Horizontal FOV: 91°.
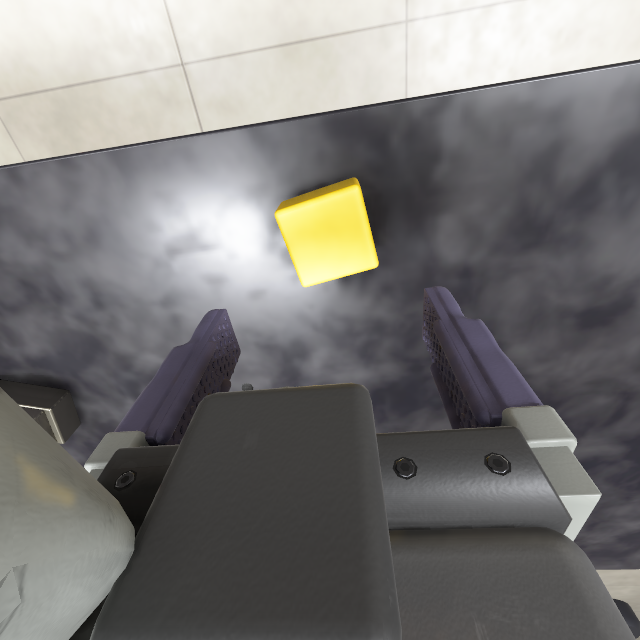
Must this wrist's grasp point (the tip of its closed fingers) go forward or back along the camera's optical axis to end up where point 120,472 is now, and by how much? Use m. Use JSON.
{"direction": "back", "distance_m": 0.086}

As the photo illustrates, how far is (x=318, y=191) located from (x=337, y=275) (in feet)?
0.164

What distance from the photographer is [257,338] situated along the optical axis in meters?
0.257

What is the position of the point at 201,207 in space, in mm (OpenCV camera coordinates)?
(-76, -72, 203)

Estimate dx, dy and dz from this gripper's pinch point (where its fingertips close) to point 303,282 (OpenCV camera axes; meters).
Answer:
(-0.013, -0.024, 0.039)

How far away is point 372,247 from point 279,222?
0.055 meters

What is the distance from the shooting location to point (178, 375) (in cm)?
11.5

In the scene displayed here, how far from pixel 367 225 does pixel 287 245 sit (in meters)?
0.047

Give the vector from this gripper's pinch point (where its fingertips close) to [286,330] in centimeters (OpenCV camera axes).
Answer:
(-2.9, 0.7, 9.3)

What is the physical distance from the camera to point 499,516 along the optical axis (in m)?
0.054

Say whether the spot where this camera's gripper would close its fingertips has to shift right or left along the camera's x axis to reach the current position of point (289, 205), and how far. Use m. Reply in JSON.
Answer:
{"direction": "left", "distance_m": 0.020}

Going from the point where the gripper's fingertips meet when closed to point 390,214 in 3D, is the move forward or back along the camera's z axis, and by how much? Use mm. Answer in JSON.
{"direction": "forward", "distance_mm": 42}

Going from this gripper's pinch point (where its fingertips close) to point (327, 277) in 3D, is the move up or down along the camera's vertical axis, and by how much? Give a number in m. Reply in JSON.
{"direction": "up", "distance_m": 0.027}

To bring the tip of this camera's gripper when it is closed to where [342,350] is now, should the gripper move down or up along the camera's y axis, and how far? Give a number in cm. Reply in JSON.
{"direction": "down", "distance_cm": 2.4}

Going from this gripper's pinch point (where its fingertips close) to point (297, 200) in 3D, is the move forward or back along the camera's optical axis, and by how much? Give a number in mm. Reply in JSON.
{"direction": "forward", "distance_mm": 23}

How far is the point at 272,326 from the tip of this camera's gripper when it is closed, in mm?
100

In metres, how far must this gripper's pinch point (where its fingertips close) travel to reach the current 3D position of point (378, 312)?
0.091

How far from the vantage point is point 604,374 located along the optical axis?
26.2cm

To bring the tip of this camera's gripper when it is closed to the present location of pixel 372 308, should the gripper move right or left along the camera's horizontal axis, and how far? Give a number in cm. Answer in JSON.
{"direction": "right", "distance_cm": 3.7}

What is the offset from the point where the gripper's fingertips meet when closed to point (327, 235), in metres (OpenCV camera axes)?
(0.002, -0.049, 0.022)
